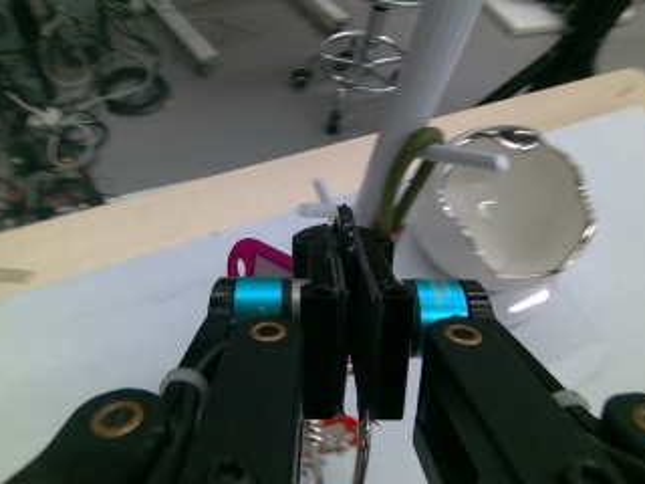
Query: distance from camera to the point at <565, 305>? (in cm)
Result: roughly 40.7 cm
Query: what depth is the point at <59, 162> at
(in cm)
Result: roughly 118.8 cm
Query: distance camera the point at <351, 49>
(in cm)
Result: roughly 159.3 cm
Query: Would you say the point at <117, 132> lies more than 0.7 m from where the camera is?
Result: yes
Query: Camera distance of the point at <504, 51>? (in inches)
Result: roughly 75.1 in
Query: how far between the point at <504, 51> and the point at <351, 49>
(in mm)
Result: roughly 749 mm
